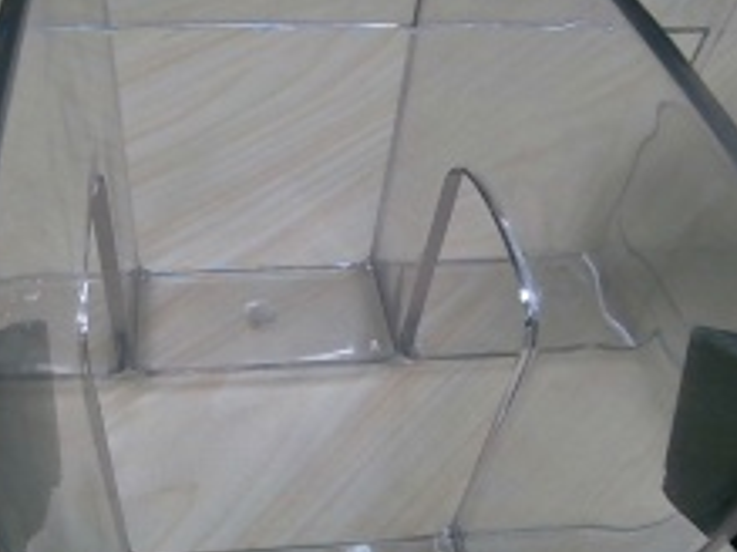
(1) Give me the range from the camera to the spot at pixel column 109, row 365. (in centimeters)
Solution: 20.4 centimeters
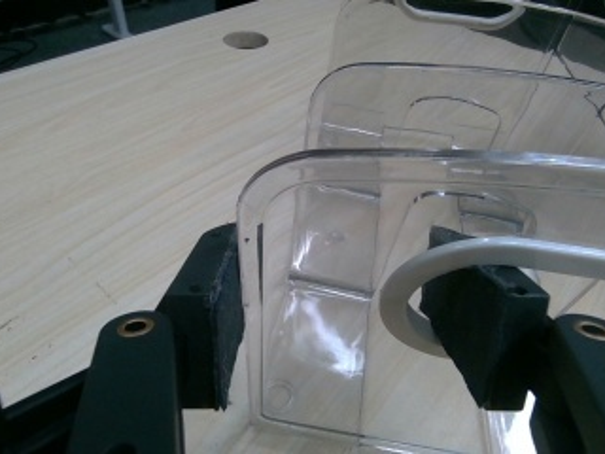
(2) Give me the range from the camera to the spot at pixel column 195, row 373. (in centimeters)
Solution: 7.4 centimeters
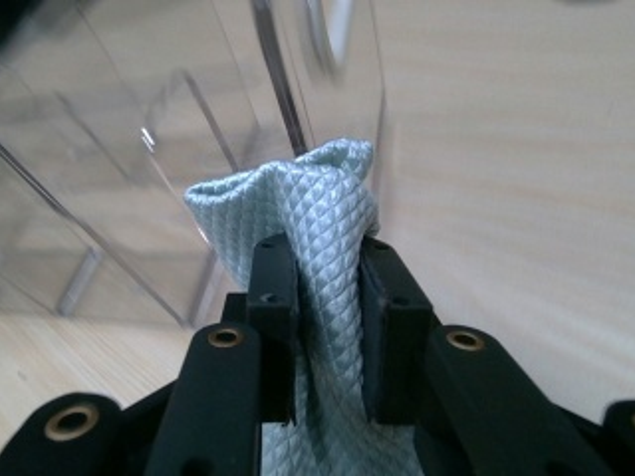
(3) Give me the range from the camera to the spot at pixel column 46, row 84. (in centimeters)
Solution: 41.7 centimeters
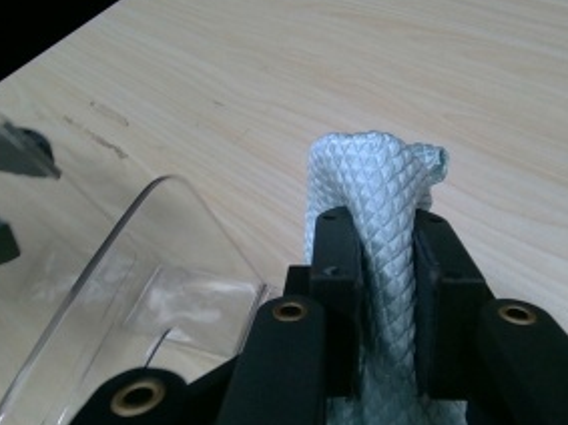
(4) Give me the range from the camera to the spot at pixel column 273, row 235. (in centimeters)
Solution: 28.5 centimeters
